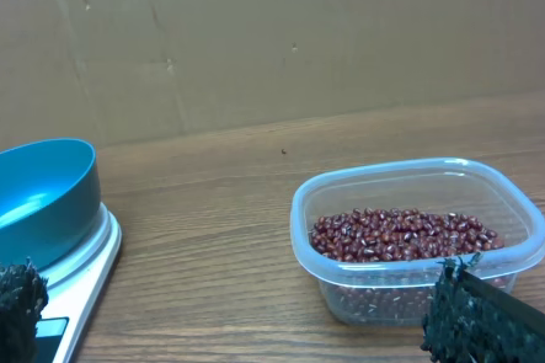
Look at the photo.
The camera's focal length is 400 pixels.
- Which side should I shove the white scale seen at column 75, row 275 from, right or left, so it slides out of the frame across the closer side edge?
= right
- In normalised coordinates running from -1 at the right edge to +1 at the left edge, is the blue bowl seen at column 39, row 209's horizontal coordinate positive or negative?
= positive
